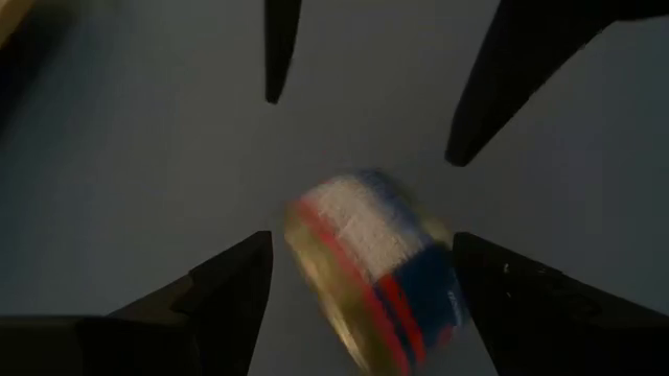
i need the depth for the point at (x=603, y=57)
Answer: 8.8in
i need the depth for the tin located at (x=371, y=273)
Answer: 4.1in
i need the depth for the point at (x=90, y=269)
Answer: 7.8in
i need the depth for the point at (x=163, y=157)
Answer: 8.8in
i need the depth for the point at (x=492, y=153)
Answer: 8.1in
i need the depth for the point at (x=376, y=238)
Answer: 4.3in
